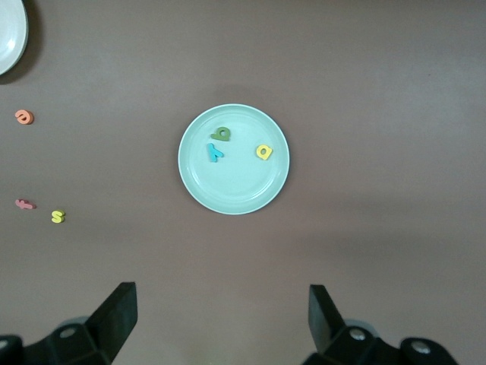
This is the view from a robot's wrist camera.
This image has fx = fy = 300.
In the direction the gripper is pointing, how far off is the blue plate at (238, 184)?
394 mm

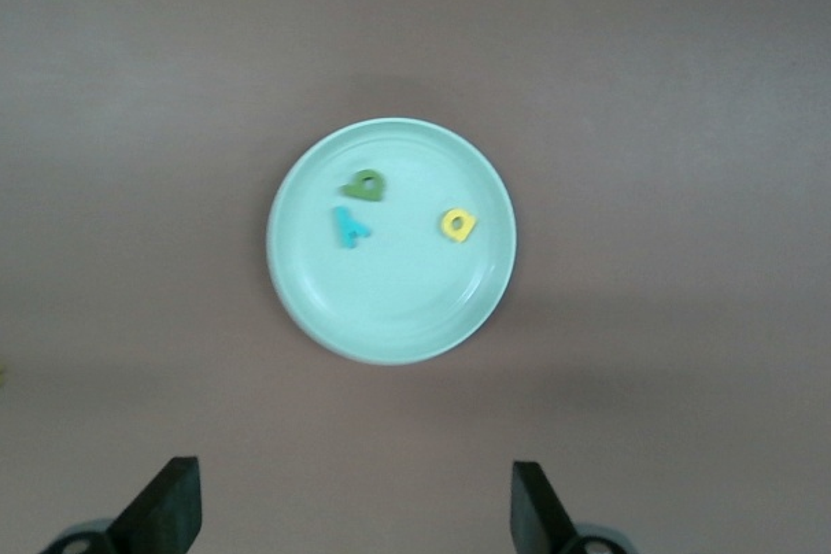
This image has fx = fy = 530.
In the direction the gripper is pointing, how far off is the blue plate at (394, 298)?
296 mm

